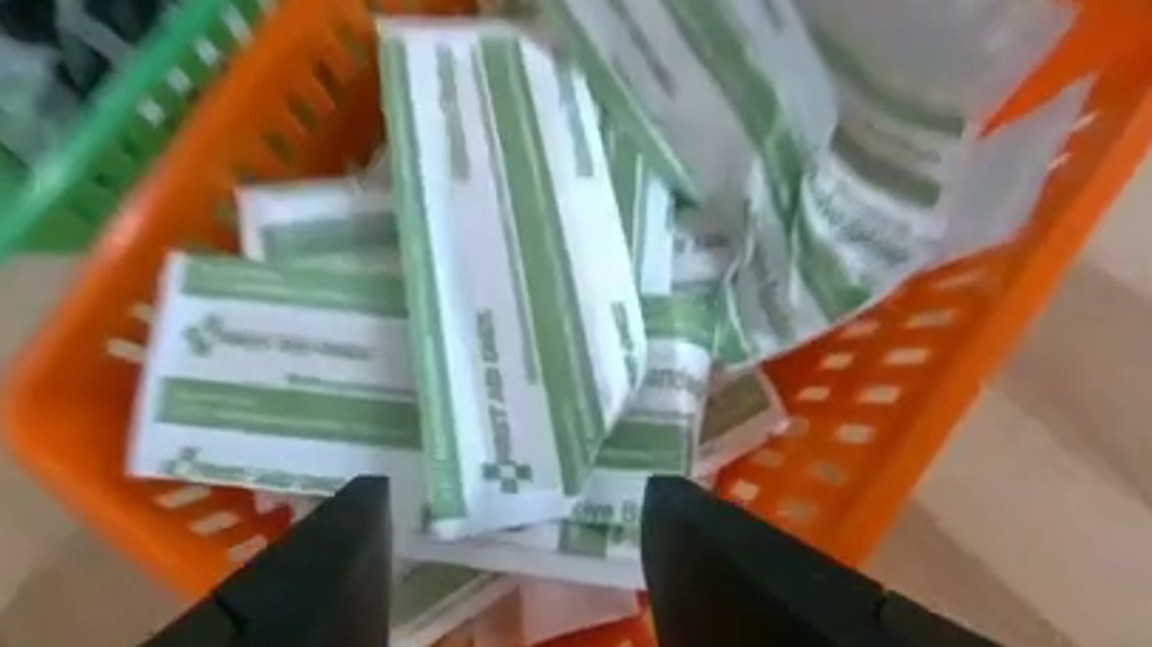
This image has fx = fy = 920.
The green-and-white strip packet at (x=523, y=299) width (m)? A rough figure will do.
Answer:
0.03 metres
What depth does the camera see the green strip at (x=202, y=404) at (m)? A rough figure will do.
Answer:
0.14 metres
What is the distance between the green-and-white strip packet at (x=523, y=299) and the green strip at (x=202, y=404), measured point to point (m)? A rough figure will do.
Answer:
0.05 metres
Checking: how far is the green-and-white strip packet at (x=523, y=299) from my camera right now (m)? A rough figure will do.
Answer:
0.13 metres
